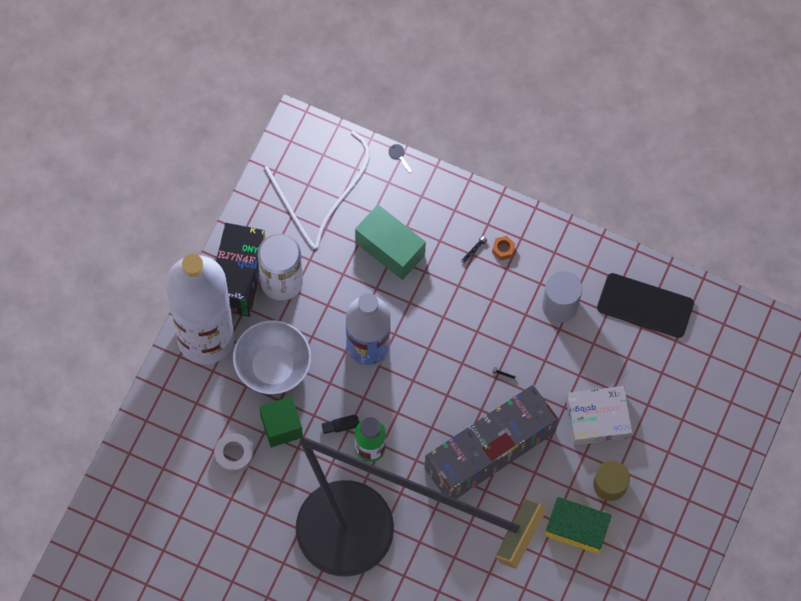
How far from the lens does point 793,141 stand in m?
4.885

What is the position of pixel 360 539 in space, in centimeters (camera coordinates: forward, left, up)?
(367.5, 5.9, -35.8)

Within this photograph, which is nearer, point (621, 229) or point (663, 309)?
point (663, 309)

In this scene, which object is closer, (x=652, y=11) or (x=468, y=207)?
(x=468, y=207)

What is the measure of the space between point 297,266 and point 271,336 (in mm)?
131

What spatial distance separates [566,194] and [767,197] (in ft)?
1.295

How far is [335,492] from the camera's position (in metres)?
3.701

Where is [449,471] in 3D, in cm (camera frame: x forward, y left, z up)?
(366.2, -7.3, -25.4)

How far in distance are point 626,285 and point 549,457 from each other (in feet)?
0.997

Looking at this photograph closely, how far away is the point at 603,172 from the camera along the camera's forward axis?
4.856m

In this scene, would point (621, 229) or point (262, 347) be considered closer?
point (262, 347)

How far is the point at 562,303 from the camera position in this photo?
3748 millimetres

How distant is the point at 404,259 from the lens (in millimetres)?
3795

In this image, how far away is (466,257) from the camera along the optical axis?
3849mm

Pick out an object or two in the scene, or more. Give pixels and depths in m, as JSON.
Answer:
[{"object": "bowl", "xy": [272, 357], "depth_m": 3.791}, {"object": "plug", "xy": [340, 424], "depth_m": 3.739}]

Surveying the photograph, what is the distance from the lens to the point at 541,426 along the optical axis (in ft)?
12.101

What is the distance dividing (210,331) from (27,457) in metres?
1.086

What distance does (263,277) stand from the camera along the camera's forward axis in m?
3.765
